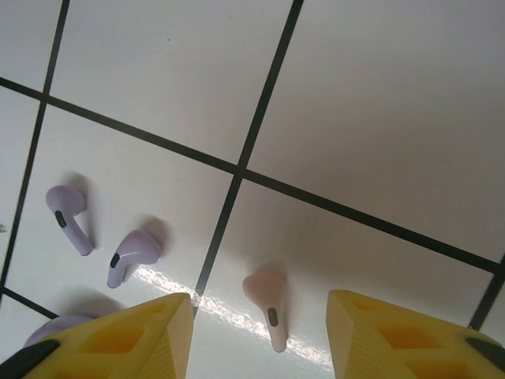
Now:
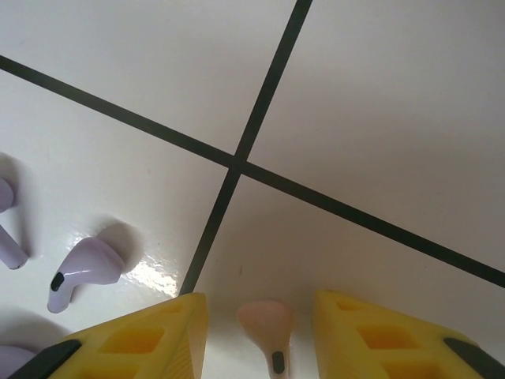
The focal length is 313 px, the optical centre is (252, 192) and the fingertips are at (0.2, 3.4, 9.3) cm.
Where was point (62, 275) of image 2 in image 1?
[118, 255]
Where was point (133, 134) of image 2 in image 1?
[164, 153]
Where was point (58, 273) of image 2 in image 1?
[116, 254]
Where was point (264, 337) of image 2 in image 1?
[261, 299]
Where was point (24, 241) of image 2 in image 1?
[91, 235]
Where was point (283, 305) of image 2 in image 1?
[277, 276]
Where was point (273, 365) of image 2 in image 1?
[269, 319]
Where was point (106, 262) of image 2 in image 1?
[148, 247]
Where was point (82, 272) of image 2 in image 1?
[132, 253]
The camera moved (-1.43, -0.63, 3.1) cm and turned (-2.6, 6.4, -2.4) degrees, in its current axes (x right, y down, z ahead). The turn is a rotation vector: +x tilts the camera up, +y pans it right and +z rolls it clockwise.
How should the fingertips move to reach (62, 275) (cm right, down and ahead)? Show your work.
In image 1: (118, 255)
Lens distortion: small
Corrected for the turn = (118, 255) rotated by (2.6, -6.4, 2.4) degrees = (73, 237)
Parallax in y = 237 - 275 = -38 px
Pixels from centre = 237 - 192 = 45 px
Depth = (focal length * move down - pixels from centre * move ahead) / parallax = (313 * (-0.63) - 45 * 3.1) / (-38) = (-197.19 - 139.5) / (-38) = -336.69 / (-38) = 8.9 cm
Right of the camera = (x - centre x) * depth / focal length = (62 - 252) * 8.9 / 313 = -5.4 cm
Down from the camera = (y - centre y) * depth / focal length = (275 - 192) * 8.9 / 313 = 2.4 cm
From the fingertips = (right, down, depth) - fingertips = (-5.4, 2.4, 8.9) - (0.2, 3.4, 9.3) = (-5.6, -1.0, -0.4) cm
If I closed now, would that point be between the fingertips? no
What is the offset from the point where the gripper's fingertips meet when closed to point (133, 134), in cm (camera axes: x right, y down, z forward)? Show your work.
In image 1: (164, 153)
Lens distortion: small
Corrected for the turn = (164, 153) rotated by (2.6, -6.4, 2.4) degrees = (126, 132)
Parallax in x = 126 - 133 = -7 px, too small to triangulate
Depth by eye ~ 9.4 cm
Right of the camera = (x - centre x) * depth / focal length = (133 - 252) * 9.4 / 313 = -3.6 cm
Down from the camera = (y - centre y) * depth / focal length = (134 - 192) * 9.4 / 313 = -1.7 cm
From the fingertips = (right, down, depth) - fingertips = (-3.6, -1.7, 9.4) - (0.2, 3.4, 9.3) = (-3.8, -5.1, 0.1) cm
If I closed now, would that point be between the fingertips? no
